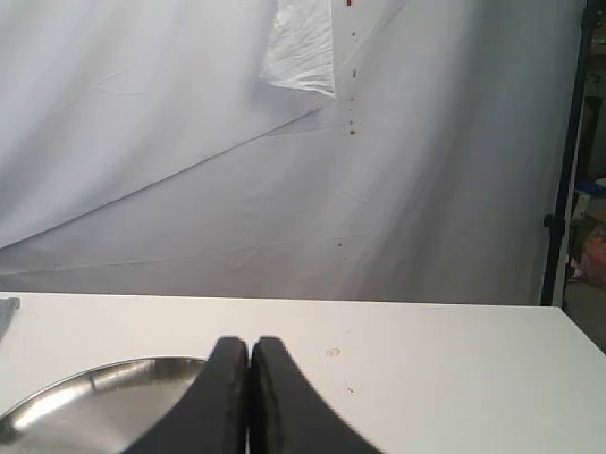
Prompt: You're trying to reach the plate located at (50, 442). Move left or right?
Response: Left.

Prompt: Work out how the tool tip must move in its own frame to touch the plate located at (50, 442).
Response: Left: 154 mm, then down: 232 mm, then forward: 275 mm.

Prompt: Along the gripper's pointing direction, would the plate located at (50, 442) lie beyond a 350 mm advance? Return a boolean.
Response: False

